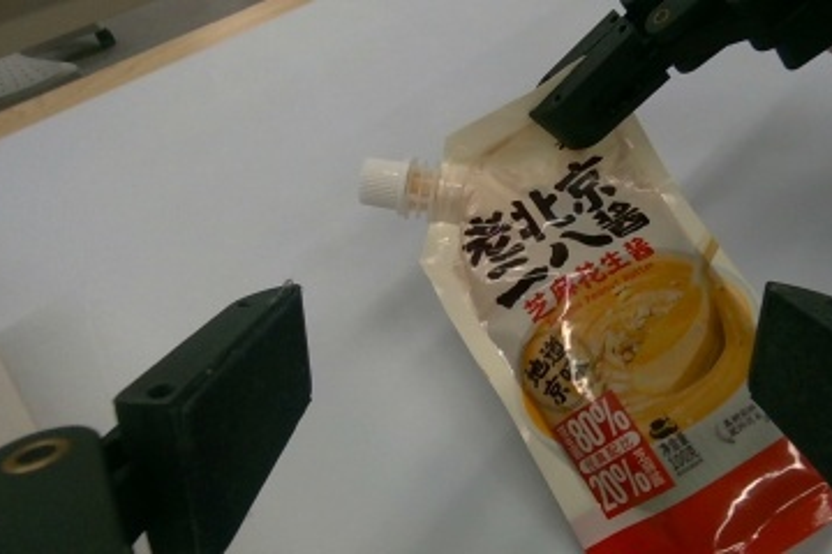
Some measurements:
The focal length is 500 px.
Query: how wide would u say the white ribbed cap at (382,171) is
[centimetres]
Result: Probably around 1.6 centimeters.
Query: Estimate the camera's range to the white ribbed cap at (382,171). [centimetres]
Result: About 17.7 centimeters.
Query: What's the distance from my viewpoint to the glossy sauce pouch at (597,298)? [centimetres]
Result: Somewhere near 16.0 centimeters.
